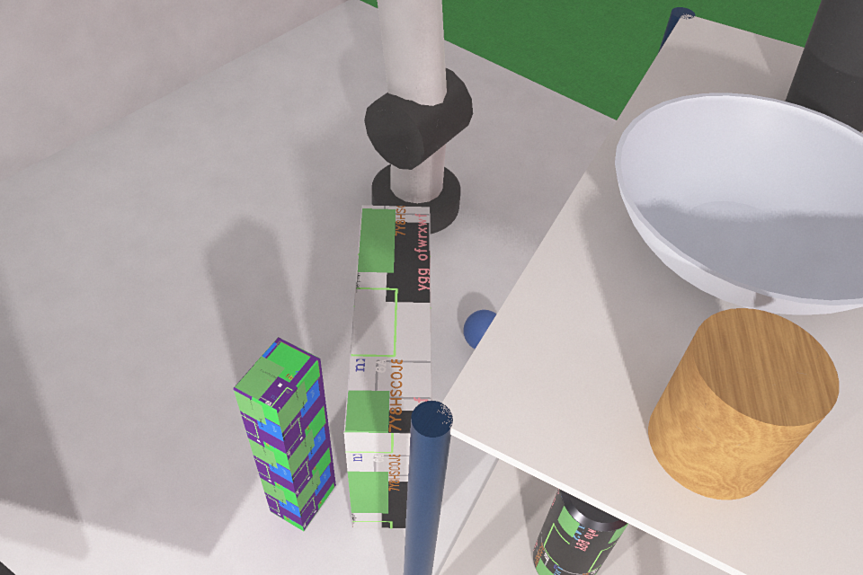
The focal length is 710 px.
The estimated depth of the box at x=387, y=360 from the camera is 52 cm.
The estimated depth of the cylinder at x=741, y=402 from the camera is 26 cm.
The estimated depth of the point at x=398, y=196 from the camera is 83 cm.
